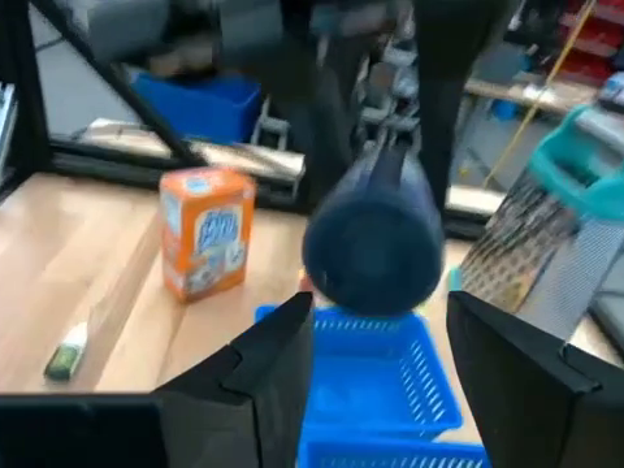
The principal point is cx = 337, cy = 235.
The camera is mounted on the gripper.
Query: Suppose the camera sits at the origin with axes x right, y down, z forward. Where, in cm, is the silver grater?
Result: (21.2, -2.5, 37.5)
